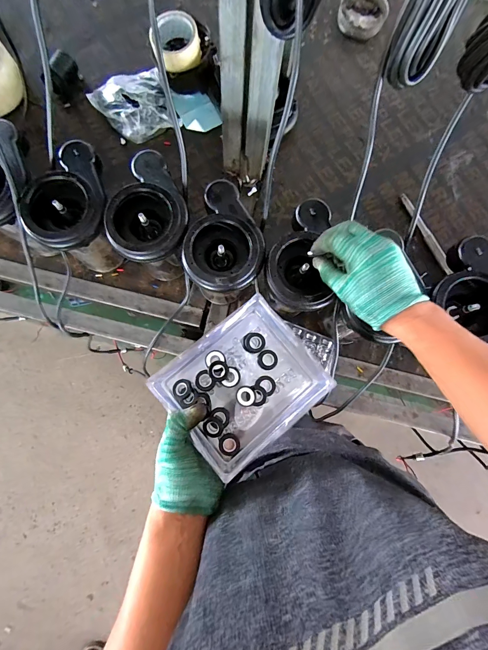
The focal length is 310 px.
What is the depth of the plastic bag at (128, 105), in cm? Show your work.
Opposite edges: (89, 102), (161, 82)
True span ≈ 15.6 cm
Span in pixels = √((161 − 89)² + (102 − 82)²) = 75 px
Distance from the camera = focal length × true span ÷ span in pixels = 310 × 15.6 ÷ 75 = 64.5 cm
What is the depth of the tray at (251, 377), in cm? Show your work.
Opposite edges: (194, 447), (312, 353)
True span ≈ 18.8 cm
Span in pixels = √((312 − 194)² + (447 − 353)²) = 151 px
Distance from the camera = focal length × true span ÷ span in pixels = 310 × 18.8 ÷ 151 = 38.6 cm
